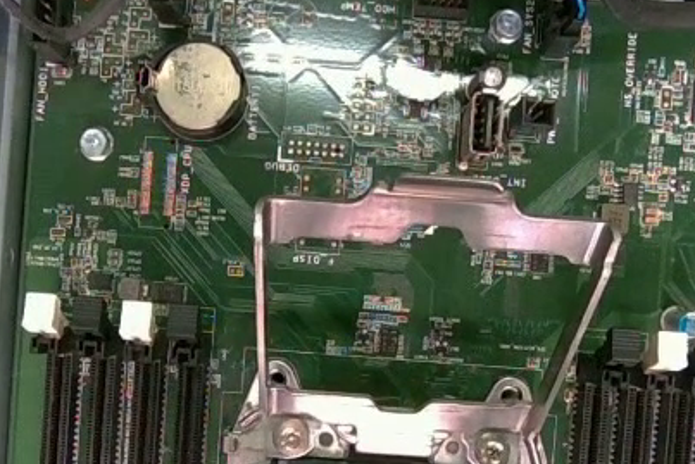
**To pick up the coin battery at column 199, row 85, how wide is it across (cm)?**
2.2cm

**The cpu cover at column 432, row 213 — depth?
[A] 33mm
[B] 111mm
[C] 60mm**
[B] 111mm

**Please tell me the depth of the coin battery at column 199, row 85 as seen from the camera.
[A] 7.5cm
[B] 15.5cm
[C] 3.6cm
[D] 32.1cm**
[B] 15.5cm

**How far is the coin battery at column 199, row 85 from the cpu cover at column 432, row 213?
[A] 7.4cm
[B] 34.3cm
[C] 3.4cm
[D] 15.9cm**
[A] 7.4cm

